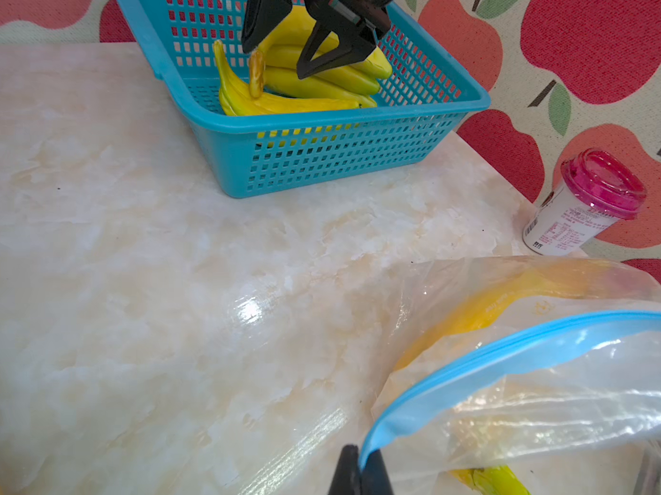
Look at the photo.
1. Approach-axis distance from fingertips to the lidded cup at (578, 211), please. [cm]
29.9 centimetres forward.
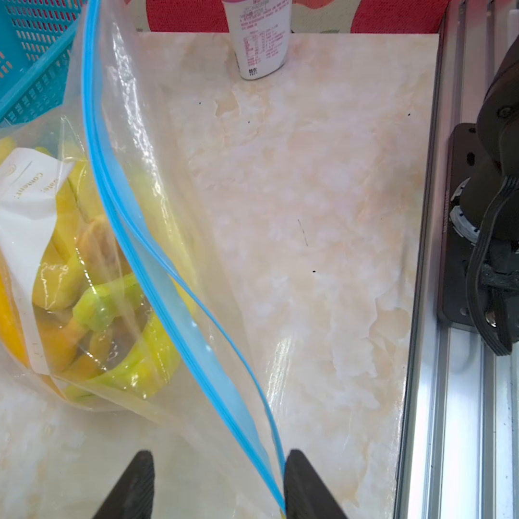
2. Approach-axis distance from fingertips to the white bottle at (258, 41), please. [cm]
38.4 centimetres forward.
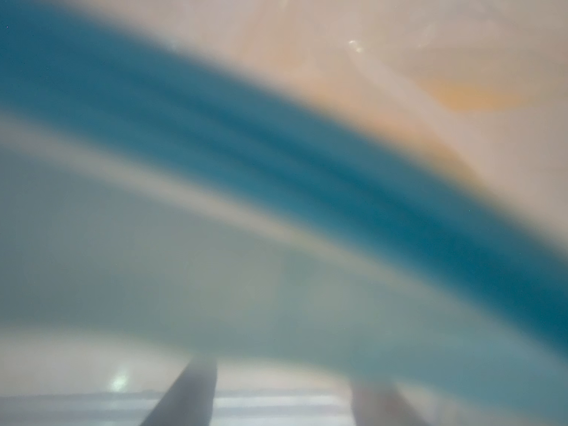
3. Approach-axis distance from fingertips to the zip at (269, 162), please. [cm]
14.0 centimetres forward.
